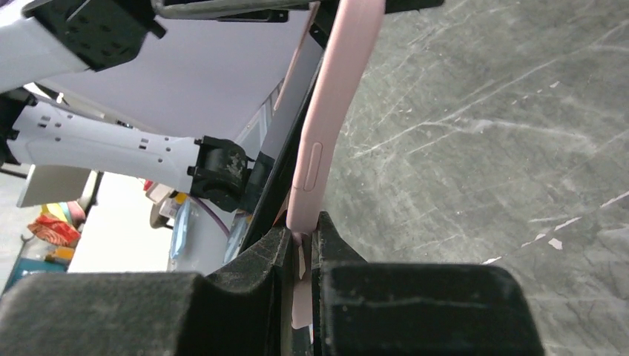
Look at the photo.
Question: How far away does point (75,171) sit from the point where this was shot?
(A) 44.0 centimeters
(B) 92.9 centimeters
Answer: B

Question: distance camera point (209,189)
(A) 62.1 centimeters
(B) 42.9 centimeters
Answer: B

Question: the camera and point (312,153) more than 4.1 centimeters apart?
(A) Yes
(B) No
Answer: A

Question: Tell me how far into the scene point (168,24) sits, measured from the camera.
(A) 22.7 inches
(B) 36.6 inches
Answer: A

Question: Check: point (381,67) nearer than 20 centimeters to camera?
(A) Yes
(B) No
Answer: B

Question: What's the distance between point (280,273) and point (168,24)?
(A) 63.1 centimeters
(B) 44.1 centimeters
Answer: A

